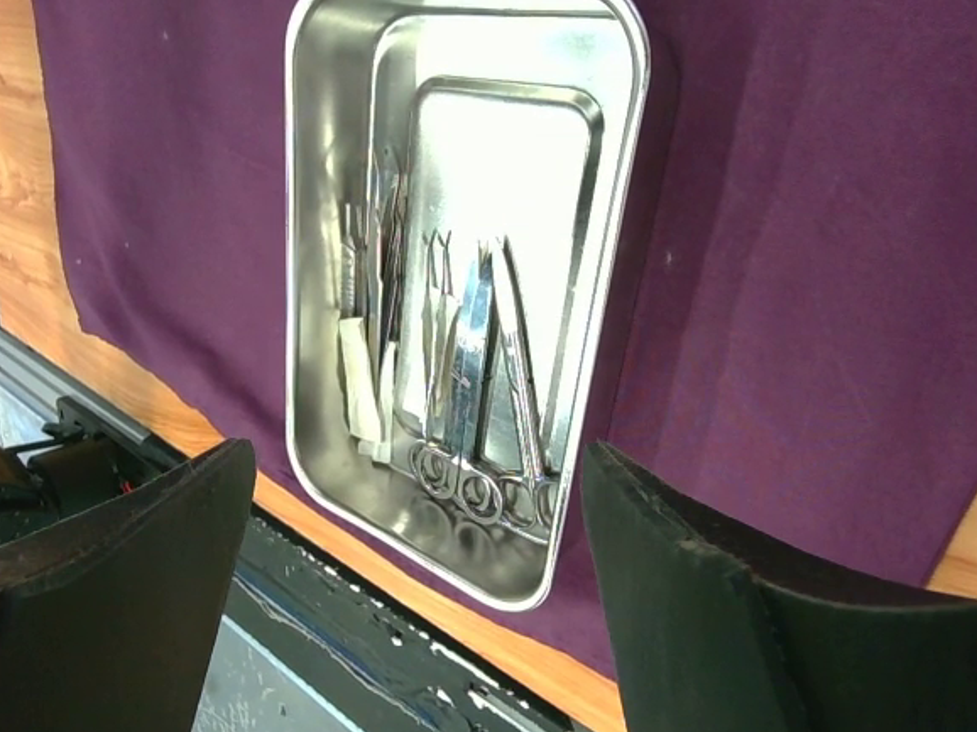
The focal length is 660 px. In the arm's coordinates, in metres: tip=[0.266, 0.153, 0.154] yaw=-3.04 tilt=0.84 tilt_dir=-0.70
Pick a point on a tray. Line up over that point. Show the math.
Tray: at (499, 80)
Where the gripper would land: (602, 362)
Offset right in the picture ≈ -0.068 m
Offset up in the picture ≈ 0.097 m
Picture right, in the arm's axes = (cos(yaw), sin(yaw)) = (cos(-3.04), sin(-3.04)) = (-0.995, -0.101)
Picture up, in the arm's axes = (-sin(yaw), cos(yaw)) = (0.101, -0.995)
Move = offset right · picture right + offset up · picture up = -0.068 · (-0.995, -0.101) + 0.097 · (0.101, -0.995) = (0.077, -0.090) m
Target = tip + move = (0.266, 0.153) + (0.077, -0.090) = (0.343, 0.063) m
Length of the move = √(0.077² + (-0.090)²) = 0.118 m
Lined up before moving (within 0.02 m)? 0.118 ≥ 0.02, so no
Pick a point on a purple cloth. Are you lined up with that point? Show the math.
Purple cloth: at (807, 376)
Where the gripper would land: (602, 362)
Offset right in the picture ≈ 0.057 m
Offset up in the picture ≈ -0.004 m
Picture right, in the arm's axes = (cos(yaw), sin(yaw)) = (cos(-3.04), sin(-3.04)) = (-0.995, -0.101)
Picture up, in the arm's axes = (-sin(yaw), cos(yaw)) = (0.101, -0.995)
Move = offset right · picture right + offset up · picture up = 0.057 · (-0.995, -0.101) + (-0.004) · (0.101, -0.995) = (-0.057, -0.002) m
Target = tip + move = (0.266, 0.153) + (-0.057, -0.002) = (0.209, 0.151) m
Length of the move = √((-0.057)² + (-0.002)²) = 0.057 m
Lined up (within 0.02 m)? 0.057 ≥ 0.02, so no
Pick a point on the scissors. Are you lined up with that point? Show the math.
Scissors: at (540, 486)
Where the gripper would land: (602, 362)
Offset right in the picture ≈ -0.044 m
Offset up in the picture ≈ -0.076 m
Picture right, in the arm's axes = (cos(yaw), sin(yaw)) = (cos(-3.04), sin(-3.04)) = (-0.995, -0.101)
Picture up, in the arm's axes = (-sin(yaw), cos(yaw)) = (0.101, -0.995)
Move = offset right · picture right + offset up · picture up = -0.044 · (-0.995, -0.101) + (-0.076) · (0.101, -0.995) = (0.036, 0.080) m
Target = tip + move = (0.266, 0.153) + (0.036, 0.080) = (0.302, 0.233) m
Length of the move = √(0.036² + 0.080²) = 0.088 m
Lined up (within 0.02 m)? 0.088 ≥ 0.02, so no
